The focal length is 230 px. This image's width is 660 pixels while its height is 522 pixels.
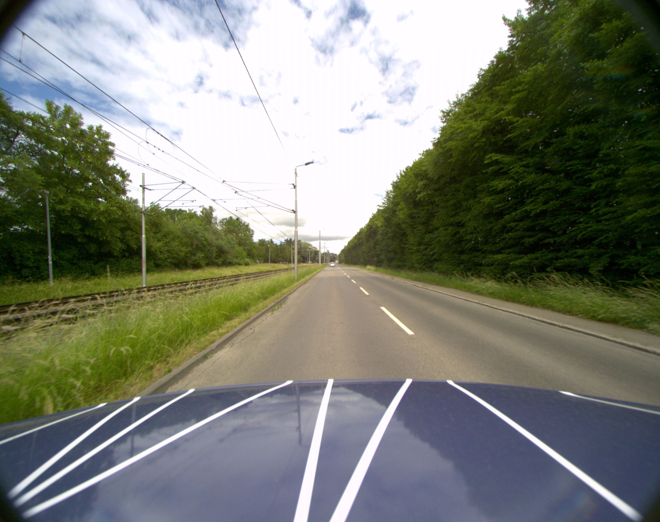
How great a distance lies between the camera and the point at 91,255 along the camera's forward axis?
20.1 metres

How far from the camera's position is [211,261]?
43841 mm

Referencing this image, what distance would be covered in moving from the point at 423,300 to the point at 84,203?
937 inches

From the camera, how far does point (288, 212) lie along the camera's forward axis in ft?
58.4

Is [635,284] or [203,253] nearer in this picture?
[635,284]

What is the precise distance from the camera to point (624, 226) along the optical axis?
292 inches

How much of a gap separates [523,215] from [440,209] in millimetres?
8730

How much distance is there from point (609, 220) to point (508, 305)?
12.9 ft

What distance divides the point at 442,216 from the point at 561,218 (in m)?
7.81

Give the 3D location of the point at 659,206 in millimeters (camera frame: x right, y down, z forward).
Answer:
(8810, -1540, 6231)

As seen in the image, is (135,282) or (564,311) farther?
(135,282)

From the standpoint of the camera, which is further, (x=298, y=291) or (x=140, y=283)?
(x=140, y=283)

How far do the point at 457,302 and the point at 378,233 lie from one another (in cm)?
3550

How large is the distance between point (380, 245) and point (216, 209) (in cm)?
3625

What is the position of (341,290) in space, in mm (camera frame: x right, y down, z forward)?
(569, 1581, 13658)

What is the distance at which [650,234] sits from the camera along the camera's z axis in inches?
299

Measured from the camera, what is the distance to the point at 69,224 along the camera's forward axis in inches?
658

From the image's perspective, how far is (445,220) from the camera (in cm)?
1842

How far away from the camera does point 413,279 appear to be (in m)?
20.7

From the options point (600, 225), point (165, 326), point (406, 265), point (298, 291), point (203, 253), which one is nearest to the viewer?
point (165, 326)

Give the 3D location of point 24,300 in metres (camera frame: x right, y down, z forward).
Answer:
(-15.21, 1.83, 11.47)

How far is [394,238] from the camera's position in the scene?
117 ft

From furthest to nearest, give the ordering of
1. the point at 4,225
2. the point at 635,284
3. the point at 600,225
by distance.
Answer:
the point at 4,225 → the point at 600,225 → the point at 635,284
